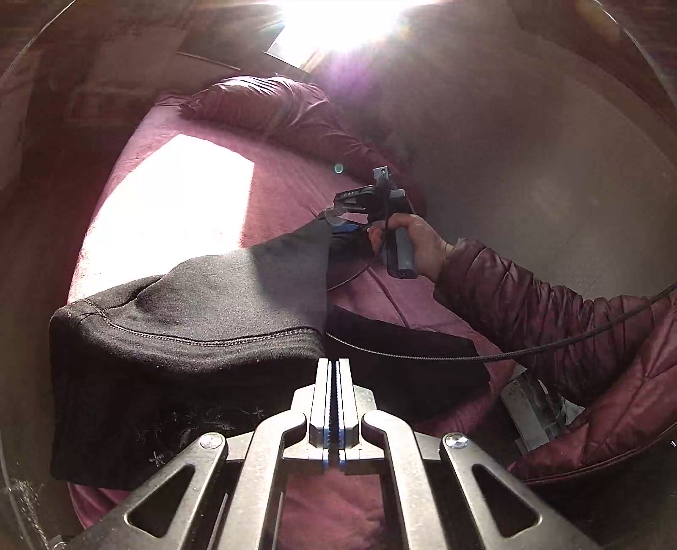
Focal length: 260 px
From the viewpoint of this photo, the spot at pixel (282, 110) is 924 millimetres away.
From the viewpoint of this photo, the spot at pixel (364, 278) is 558 millimetres away.
From the viewpoint of this photo, the spot at pixel (346, 337) is 380 millimetres away.
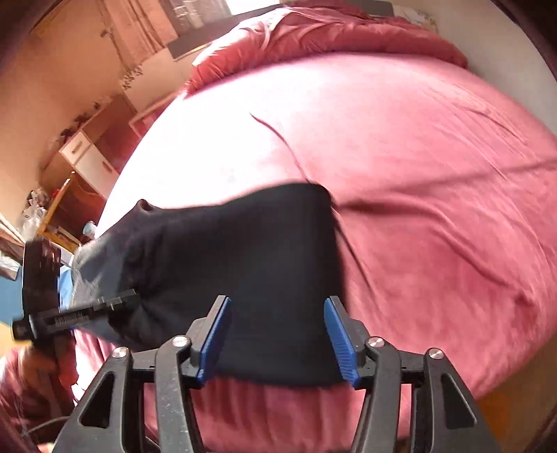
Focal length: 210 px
From the viewpoint of this photo, the spot at pixel (183, 102) is 814 millimetres away.
From the viewpoint of this photo, the spot at pixel (200, 333) is 80 millimetres away.
From the viewpoint of this photo, the spot at pixel (360, 200) is 226 millimetres away.
